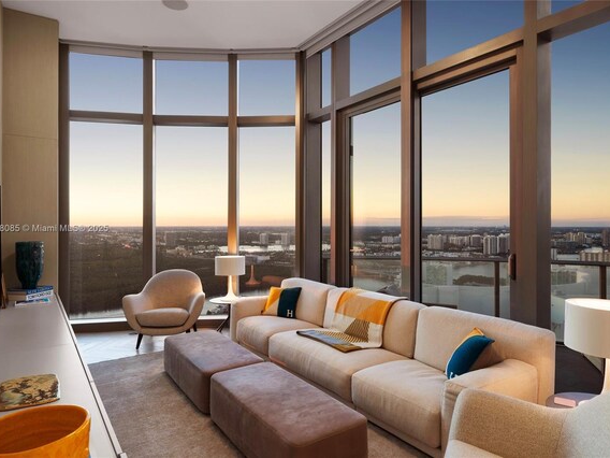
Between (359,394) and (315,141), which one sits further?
(315,141)

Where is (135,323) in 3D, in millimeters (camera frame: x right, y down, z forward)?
(-1739, 967, 4490)

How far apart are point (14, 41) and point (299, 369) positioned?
4480 mm

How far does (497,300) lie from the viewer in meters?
3.41

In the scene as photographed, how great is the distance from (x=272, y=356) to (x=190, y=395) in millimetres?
840

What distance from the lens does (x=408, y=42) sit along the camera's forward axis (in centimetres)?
398

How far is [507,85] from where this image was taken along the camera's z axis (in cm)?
333

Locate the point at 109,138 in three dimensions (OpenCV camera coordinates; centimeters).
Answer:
(-248, -115, 553)

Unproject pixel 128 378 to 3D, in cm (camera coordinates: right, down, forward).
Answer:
(-151, 128, 374)

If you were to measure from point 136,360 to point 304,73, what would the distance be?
391 centimetres

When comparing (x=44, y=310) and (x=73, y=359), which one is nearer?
(x=73, y=359)

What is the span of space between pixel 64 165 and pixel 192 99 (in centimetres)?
175

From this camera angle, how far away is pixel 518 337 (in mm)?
2530

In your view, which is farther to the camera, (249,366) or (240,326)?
(240,326)

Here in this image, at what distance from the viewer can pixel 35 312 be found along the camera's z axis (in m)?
3.58

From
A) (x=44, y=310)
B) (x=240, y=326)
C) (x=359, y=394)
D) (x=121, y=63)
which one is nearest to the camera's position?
(x=359, y=394)

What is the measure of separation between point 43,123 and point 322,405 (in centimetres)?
437

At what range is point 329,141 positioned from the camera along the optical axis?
542 cm

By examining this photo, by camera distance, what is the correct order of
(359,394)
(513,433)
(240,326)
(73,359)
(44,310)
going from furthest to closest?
(240,326) > (44,310) > (359,394) > (73,359) > (513,433)

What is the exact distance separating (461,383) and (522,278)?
124 cm

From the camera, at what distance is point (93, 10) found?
14.8 ft

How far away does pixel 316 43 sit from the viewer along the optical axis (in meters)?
5.26

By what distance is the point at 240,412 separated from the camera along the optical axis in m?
2.45
